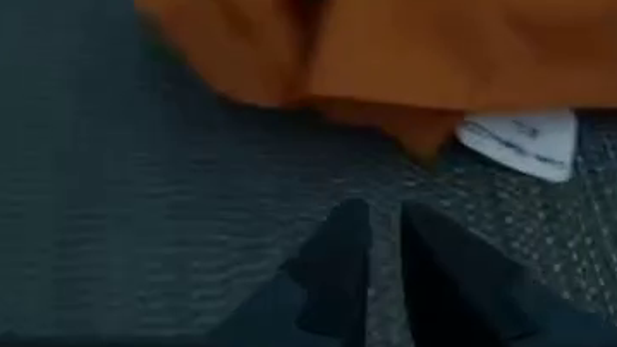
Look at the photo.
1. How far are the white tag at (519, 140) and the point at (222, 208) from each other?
12.3 cm
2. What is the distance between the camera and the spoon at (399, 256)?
Spoon not visible
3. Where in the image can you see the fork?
No fork visible
